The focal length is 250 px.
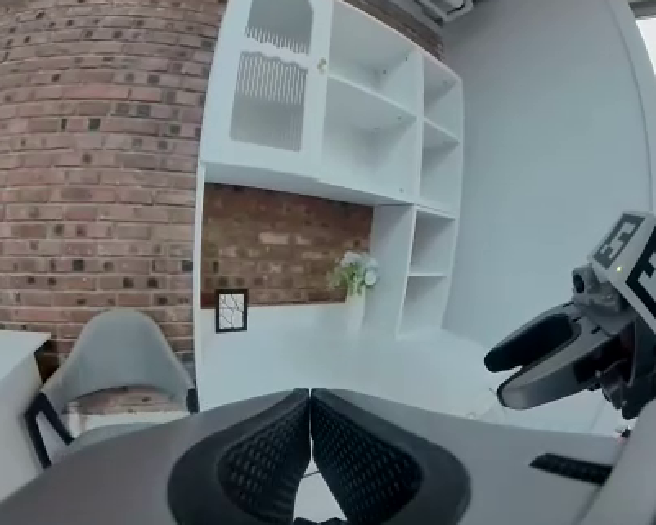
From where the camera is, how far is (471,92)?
120.0cm

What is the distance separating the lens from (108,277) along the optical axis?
24.93 inches

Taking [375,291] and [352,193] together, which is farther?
[375,291]

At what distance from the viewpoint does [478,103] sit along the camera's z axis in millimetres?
1173

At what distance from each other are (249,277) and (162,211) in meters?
0.38

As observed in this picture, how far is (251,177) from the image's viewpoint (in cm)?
65.0

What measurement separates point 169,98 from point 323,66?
51.7cm

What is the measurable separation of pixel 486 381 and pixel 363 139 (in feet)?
3.23

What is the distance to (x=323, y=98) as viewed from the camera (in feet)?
1.97

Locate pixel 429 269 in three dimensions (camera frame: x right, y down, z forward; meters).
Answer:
(0.464, 0.028, 1.102)

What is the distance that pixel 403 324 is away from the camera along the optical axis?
1086mm

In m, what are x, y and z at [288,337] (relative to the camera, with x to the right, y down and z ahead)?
(-0.131, 0.256, 0.808)

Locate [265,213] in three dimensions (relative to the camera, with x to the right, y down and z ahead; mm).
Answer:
(-228, -183, 888)

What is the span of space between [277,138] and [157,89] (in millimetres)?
521

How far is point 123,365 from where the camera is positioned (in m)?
0.63

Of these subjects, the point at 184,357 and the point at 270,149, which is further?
the point at 184,357

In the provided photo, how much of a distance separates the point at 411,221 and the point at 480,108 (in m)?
0.95

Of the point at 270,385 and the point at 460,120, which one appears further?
the point at 460,120

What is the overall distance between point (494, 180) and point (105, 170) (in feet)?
5.23

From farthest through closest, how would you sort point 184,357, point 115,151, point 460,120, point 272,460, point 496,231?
point 496,231
point 460,120
point 184,357
point 115,151
point 272,460

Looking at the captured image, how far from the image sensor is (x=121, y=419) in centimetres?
66.5

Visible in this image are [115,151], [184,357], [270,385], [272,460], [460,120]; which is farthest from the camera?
[460,120]

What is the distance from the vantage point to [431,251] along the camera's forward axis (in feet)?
3.61
